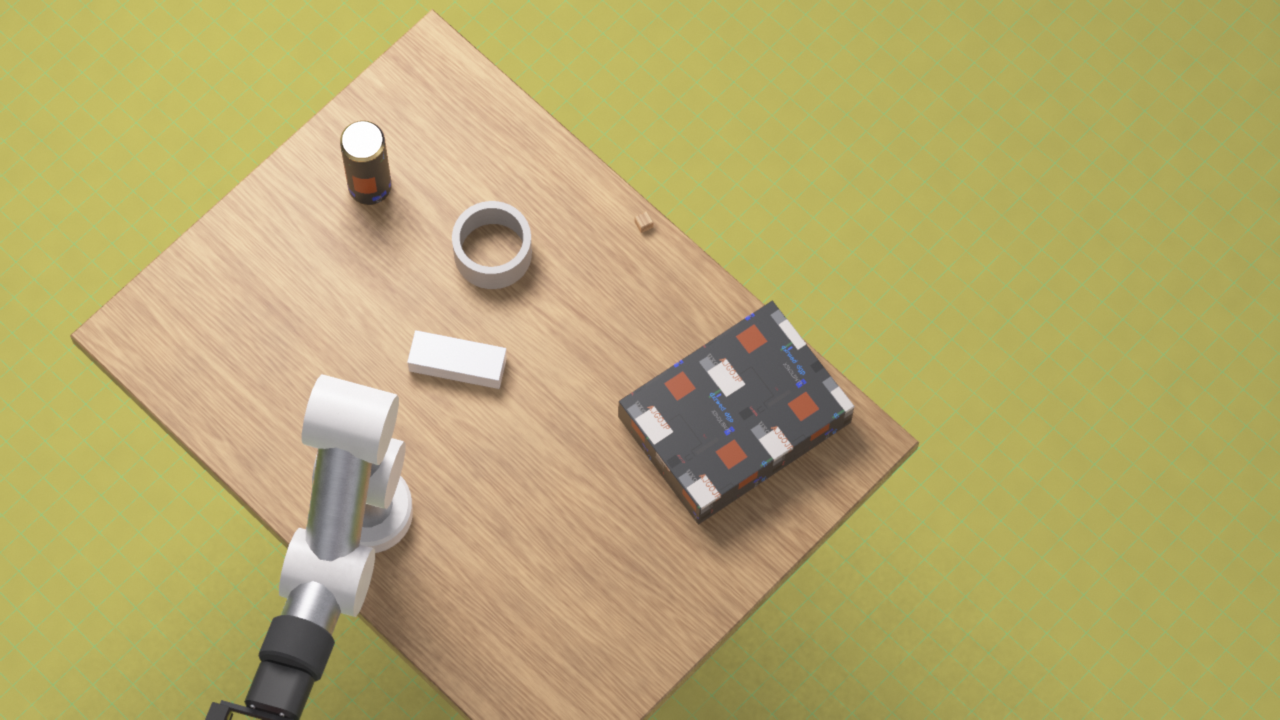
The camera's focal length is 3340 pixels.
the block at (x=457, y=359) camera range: 3.91 m
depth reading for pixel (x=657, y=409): 3.86 m
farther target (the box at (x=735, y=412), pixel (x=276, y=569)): Pixel (x=276, y=569)
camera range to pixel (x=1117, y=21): 5.04 m
